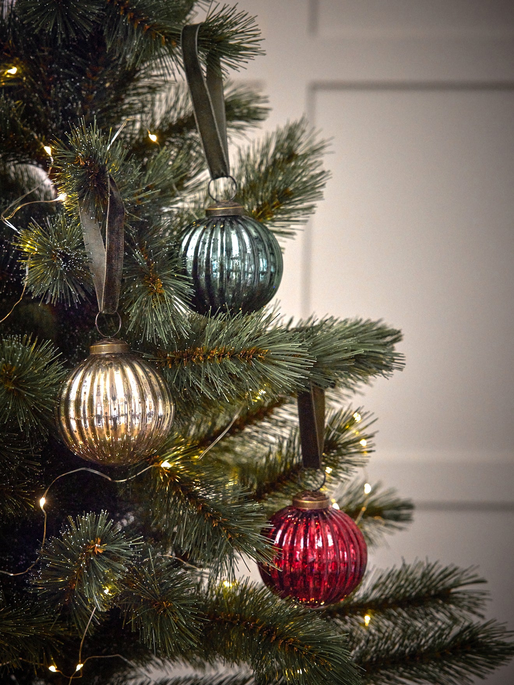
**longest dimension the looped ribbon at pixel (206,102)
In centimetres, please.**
10.7 cm, roughly.

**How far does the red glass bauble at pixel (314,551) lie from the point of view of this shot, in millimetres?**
636 mm.

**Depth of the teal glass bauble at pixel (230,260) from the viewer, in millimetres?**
Close to 607 mm.

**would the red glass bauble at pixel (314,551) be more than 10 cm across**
No.

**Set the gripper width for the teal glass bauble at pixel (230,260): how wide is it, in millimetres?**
I'd estimate 77 mm.

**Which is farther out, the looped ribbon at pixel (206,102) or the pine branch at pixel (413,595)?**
The pine branch, it's more distant.

